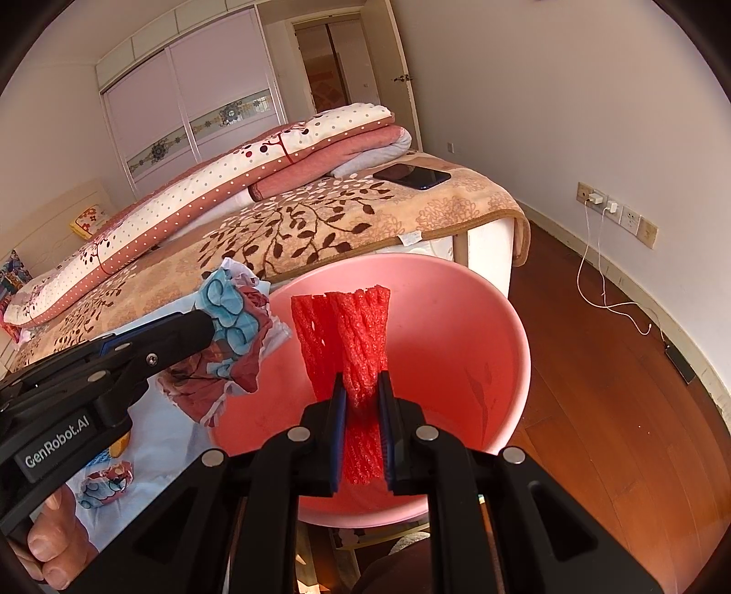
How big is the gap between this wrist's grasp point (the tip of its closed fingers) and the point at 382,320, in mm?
37

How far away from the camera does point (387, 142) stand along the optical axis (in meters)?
0.555

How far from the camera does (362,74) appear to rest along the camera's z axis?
2.473 metres

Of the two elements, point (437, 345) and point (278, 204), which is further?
point (278, 204)

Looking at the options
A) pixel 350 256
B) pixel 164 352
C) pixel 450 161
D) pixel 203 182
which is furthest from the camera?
pixel 450 161

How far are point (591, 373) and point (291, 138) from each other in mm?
964

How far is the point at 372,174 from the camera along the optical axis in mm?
536

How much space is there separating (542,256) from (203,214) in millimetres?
1235

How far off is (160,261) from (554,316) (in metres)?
1.118

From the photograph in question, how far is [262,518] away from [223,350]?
9.0 cm

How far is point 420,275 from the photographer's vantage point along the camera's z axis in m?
0.249

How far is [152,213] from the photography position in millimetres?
510

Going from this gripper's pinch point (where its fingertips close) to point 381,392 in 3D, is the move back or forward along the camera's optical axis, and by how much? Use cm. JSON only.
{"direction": "back", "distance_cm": 2.7}

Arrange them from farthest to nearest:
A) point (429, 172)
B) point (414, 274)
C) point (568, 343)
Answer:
point (568, 343), point (429, 172), point (414, 274)

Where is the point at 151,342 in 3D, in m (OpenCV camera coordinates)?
(-0.083, 0.012, 0.087)

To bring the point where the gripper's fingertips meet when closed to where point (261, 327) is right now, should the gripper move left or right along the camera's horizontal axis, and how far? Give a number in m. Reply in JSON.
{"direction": "left", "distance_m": 0.049}

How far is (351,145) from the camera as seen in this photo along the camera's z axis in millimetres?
537

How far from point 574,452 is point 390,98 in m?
3.155

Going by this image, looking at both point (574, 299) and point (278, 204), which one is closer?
point (278, 204)

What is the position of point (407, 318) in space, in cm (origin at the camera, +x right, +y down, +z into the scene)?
(4.5, 0.8, 27.9)

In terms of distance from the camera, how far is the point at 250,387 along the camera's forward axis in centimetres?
11.3

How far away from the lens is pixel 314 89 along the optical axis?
250.8 cm

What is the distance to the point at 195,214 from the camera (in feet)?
1.787

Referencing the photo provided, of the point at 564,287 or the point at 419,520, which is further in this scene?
the point at 564,287

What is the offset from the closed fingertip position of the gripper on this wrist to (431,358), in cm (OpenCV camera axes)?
(7.2, 1.5, 16.4)

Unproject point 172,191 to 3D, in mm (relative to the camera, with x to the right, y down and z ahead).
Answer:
(-448, -280, 509)

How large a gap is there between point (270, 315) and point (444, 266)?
15.2 centimetres
